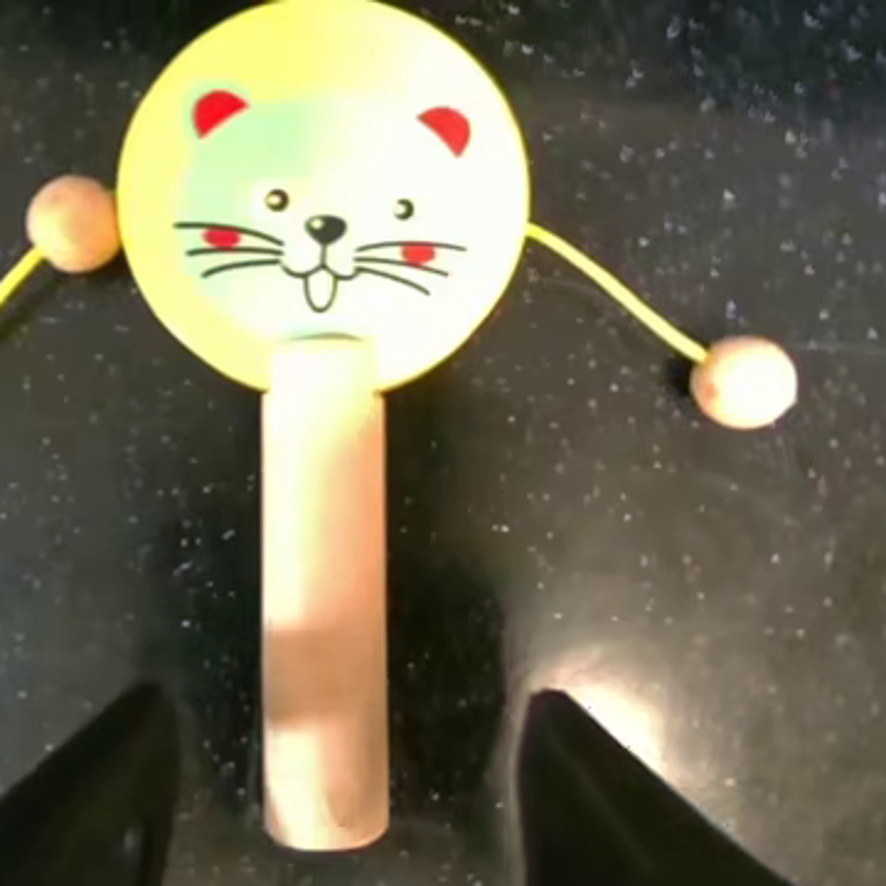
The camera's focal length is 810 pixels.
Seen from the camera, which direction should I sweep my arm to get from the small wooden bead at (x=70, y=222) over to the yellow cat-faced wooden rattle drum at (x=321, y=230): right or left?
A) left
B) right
B
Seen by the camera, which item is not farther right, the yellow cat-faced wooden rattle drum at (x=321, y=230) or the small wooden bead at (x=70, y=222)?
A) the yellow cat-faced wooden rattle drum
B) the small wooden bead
B
